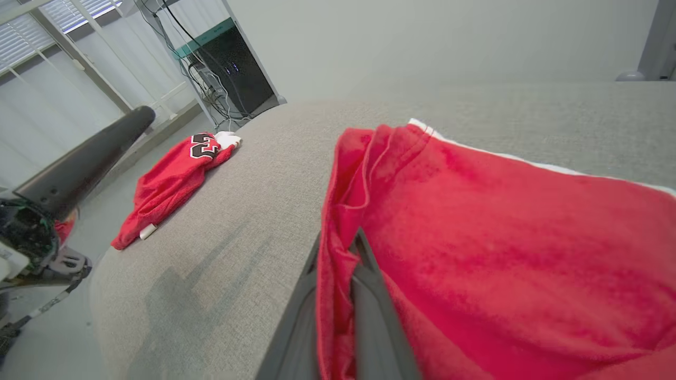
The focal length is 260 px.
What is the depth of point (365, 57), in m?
0.67
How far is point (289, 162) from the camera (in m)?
0.33
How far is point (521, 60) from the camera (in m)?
0.47
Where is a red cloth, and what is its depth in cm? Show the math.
Position in the image: (167, 185)
Endpoints: (150, 170), (181, 204)
Size in the image = √((181 - 150)² + (204 - 170)²) = 46 px
True size ≈ 7.0 cm
Distance = focal length · true size / size in the image = 260 · 7.0 / 46 = 39.6 cm
